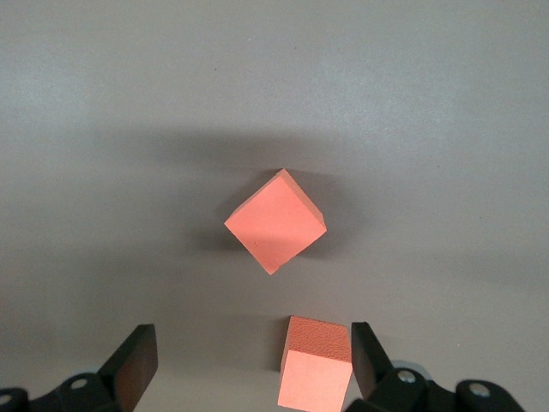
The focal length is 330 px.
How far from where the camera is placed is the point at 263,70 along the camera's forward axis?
0.30 m

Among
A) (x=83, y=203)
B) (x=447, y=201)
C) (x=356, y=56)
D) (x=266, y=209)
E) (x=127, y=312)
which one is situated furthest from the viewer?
(x=127, y=312)

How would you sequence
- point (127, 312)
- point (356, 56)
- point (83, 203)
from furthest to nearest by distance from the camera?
point (127, 312)
point (83, 203)
point (356, 56)

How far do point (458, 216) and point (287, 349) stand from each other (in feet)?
0.67

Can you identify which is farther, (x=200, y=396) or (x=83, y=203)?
(x=200, y=396)

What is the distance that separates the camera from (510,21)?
27.3cm

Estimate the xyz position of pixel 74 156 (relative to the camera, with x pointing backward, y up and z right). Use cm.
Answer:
(-33.1, 5.1, -20.3)

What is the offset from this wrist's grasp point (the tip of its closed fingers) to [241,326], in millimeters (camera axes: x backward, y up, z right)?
(-195, -70, -27)

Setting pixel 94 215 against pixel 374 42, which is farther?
pixel 94 215

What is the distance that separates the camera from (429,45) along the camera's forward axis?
0.926 feet

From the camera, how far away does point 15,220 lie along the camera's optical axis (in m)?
0.35

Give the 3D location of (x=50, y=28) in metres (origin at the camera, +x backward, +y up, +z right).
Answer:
(-0.305, 0.166, -0.209)

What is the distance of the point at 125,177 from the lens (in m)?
0.33

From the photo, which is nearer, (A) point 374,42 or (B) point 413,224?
(A) point 374,42

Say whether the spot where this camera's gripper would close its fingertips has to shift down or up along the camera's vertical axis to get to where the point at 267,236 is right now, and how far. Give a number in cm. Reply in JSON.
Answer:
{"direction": "up", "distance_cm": 3.6}

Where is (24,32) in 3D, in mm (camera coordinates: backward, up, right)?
(-308, 163, -235)

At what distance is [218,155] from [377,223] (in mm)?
167

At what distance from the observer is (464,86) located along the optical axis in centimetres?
28.7

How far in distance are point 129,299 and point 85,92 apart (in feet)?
0.72

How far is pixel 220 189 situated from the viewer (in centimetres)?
32.6

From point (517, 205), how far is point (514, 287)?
83 millimetres

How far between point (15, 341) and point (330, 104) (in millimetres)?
446

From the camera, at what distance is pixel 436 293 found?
0.33 m

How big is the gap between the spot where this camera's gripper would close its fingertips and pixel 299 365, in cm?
16.0

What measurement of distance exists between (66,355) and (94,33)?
355 millimetres

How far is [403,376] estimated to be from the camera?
104 millimetres

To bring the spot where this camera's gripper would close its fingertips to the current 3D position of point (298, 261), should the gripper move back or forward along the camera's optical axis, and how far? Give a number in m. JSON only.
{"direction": "forward", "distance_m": 0.173}
